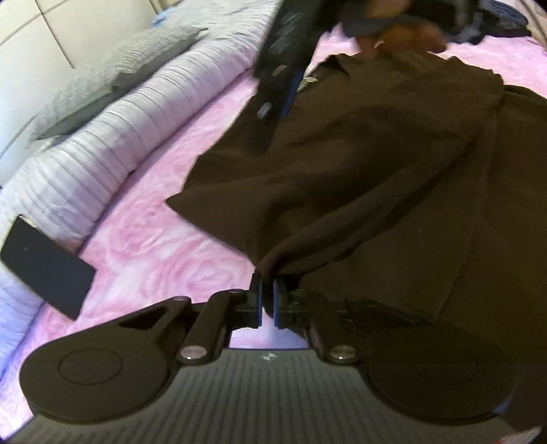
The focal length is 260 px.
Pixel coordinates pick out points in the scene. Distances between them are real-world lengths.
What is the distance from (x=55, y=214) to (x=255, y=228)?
26.6 centimetres

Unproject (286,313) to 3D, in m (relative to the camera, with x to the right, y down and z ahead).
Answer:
(0.007, 0.038, 0.099)

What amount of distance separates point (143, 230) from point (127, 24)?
176.3 cm

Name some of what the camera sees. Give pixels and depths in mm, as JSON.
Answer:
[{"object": "rolled pale lilac ribbed quilt", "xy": [113, 153], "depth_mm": 286}, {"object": "grey textured pillow", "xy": [113, 68], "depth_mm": 310}, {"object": "pink rose-patterned bedspread", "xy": [154, 239], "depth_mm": 247}, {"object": "dark brown fabric garment", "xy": [376, 164], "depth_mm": 193}]

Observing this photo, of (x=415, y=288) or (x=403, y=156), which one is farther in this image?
(x=403, y=156)

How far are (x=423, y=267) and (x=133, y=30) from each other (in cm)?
192.5

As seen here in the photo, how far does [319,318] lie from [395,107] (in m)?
0.216

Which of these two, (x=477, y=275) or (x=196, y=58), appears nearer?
(x=477, y=275)

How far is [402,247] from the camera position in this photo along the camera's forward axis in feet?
0.502

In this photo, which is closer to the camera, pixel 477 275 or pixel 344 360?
pixel 344 360

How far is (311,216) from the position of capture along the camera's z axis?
0.622 ft

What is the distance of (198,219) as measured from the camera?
0.736ft

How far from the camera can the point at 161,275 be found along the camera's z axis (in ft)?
0.704

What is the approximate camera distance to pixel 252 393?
0.047 meters

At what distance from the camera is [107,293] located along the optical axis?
0.221 metres

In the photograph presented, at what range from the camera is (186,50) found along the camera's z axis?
0.410 meters

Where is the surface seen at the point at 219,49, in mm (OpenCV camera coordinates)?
(-92, -318, 389)

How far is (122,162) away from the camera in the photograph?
303 millimetres
